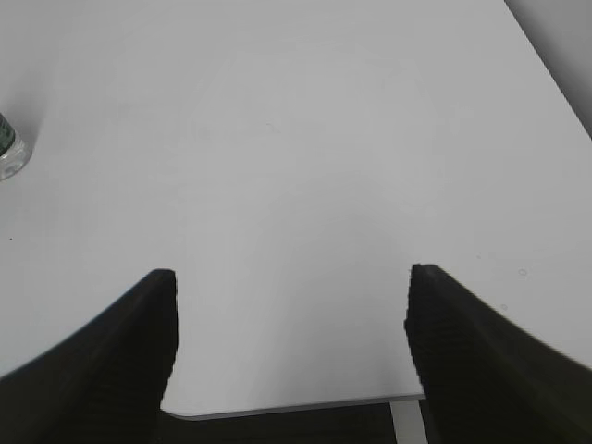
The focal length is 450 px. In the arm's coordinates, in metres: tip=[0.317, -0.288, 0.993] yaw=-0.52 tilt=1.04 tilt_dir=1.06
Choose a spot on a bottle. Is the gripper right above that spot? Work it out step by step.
Bottle: pixel (15, 152)
Where the gripper would land: (291, 436)
Error right in the picture ≈ -0.259 m
Error up in the picture ≈ 0.246 m
Picture right, in the arm's axes = (cos(yaw), sin(yaw)) = (cos(-0.52), sin(-0.52)) = (0.868, -0.497)
Picture up, in the arm's axes = (-sin(yaw), cos(yaw)) = (0.497, 0.868)
Move = error right * picture right + error up * picture up = -0.259 * (0.868, -0.497) + 0.246 * (0.497, 0.868) = (-0.103, 0.342) m
Goal = tip + move = (0.317, -0.288) + (-0.103, 0.342) = (0.214, 0.054) m
Length of the move = sqrt((-0.103)^2 + 0.342^2) = 0.357 m
Lined up (within 0.02 m)? 0.357 >= 0.02, so no
